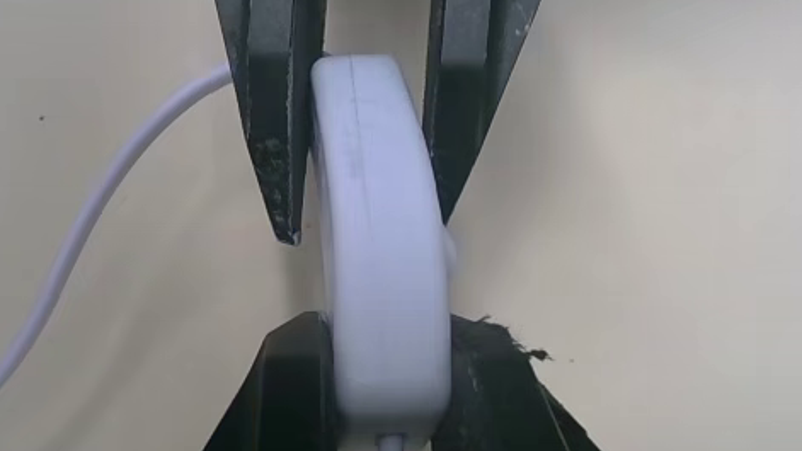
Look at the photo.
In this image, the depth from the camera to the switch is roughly 0.077 meters.
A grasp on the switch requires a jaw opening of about 0.014 meters.
